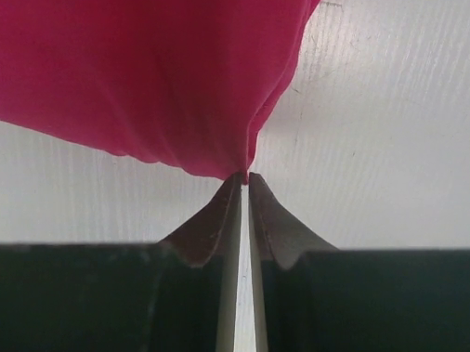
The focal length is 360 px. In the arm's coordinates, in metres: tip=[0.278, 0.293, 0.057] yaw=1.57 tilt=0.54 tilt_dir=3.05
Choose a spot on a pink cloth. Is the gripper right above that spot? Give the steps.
Pink cloth: at (137, 34)
Going straight down, the gripper lands at: (243, 178)
Offset right in the image ≈ -0.034 m
Offset up in the image ≈ 0.059 m
Image right, in the arm's axes = (cos(yaw), sin(yaw)) = (cos(1.57), sin(1.57)) = (0.001, 1.000)
Image up, in the arm's axes = (-sin(yaw), cos(yaw)) = (-1.000, 0.001)
Move = offset right × image right + offset up × image up = -0.034 × (0.001, 1.000) + 0.059 × (-1.000, 0.001) = (-0.059, -0.034) m
Goal = tip + move = (0.278, 0.293) + (-0.059, -0.034) = (0.219, 0.259) m
Distance to move = √((-0.059)² + (-0.034)²) = 0.068 m
Lined up (within 0.02 m)? 0.068 ≥ 0.02, so no
